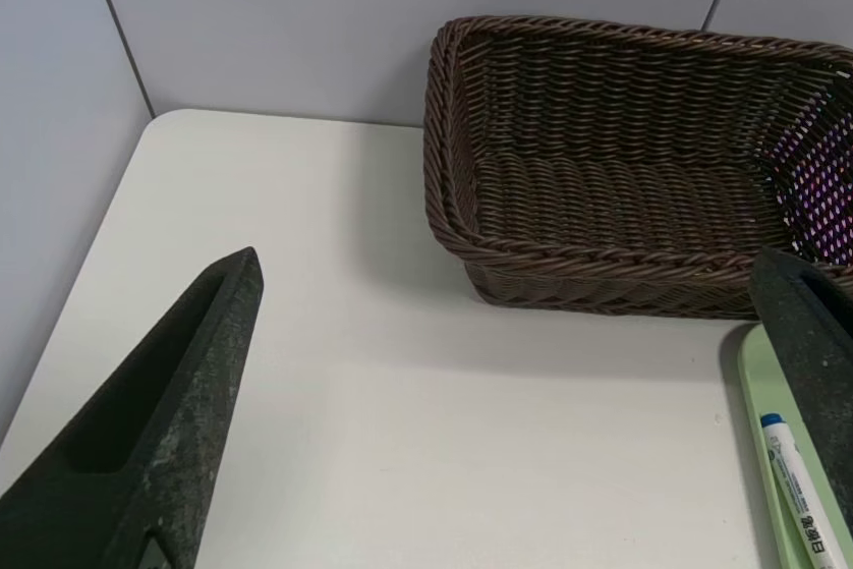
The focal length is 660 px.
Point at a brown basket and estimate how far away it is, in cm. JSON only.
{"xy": [677, 158], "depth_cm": 50.2}
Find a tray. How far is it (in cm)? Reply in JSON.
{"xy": [758, 382], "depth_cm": 40.7}
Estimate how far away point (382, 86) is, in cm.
49.6
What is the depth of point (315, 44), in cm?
46.9
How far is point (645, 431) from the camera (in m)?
0.39
